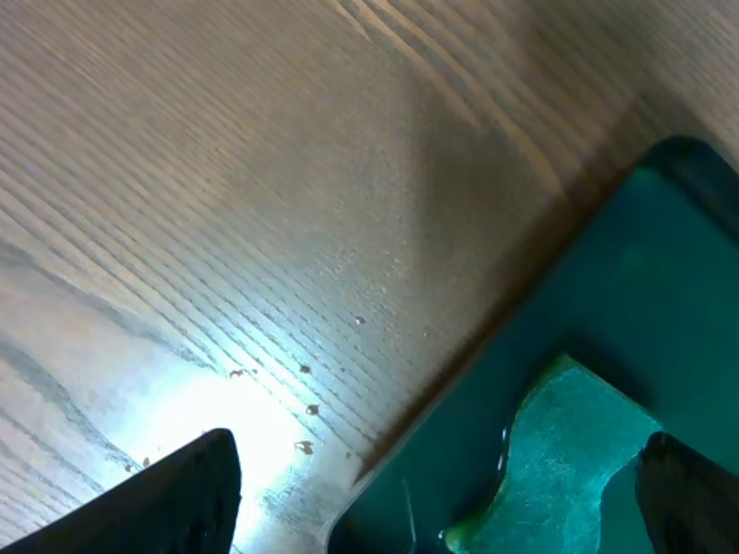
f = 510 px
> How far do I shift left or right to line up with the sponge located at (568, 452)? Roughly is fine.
0.07 meters right
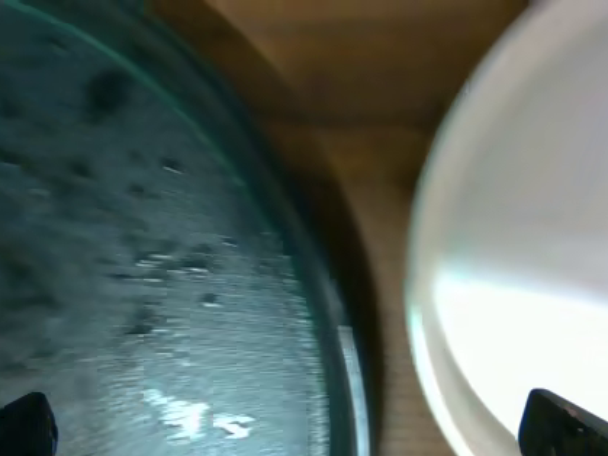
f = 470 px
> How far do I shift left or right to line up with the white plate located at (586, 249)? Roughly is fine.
0.10 meters right
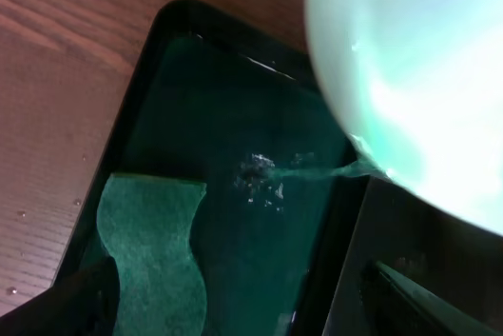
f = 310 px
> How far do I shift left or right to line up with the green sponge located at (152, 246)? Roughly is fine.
0.06 meters left
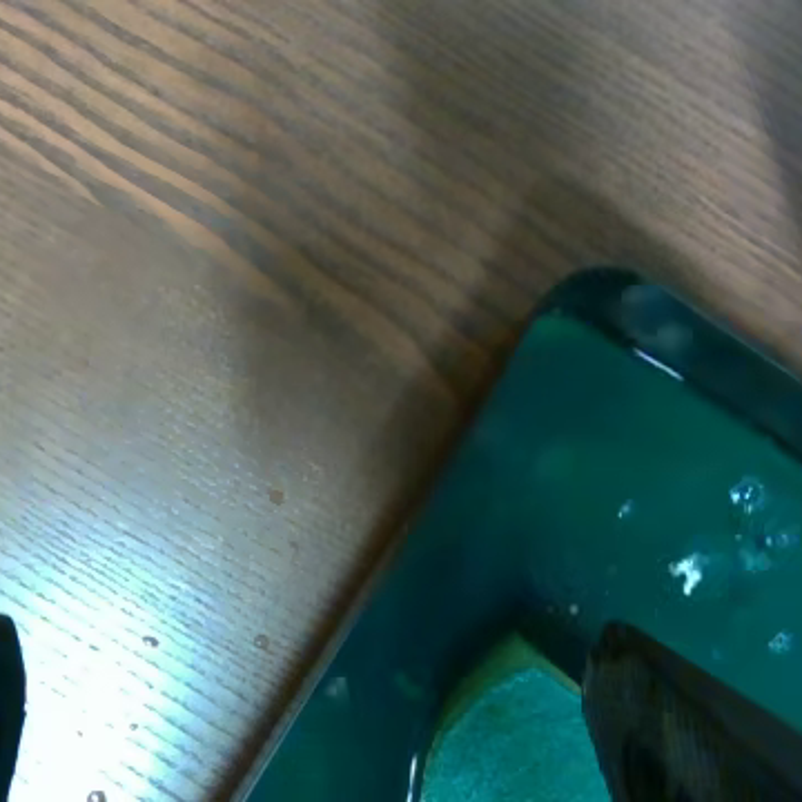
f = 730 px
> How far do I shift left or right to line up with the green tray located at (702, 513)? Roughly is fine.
0.14 meters right
